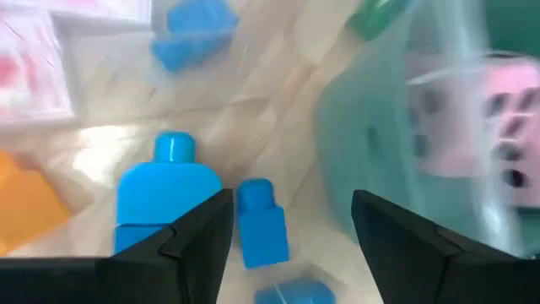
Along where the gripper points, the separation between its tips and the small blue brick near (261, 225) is 0.06m.
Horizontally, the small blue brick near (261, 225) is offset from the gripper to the left.
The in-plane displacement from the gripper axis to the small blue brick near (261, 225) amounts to 0.02m to the left and 0.05m down.
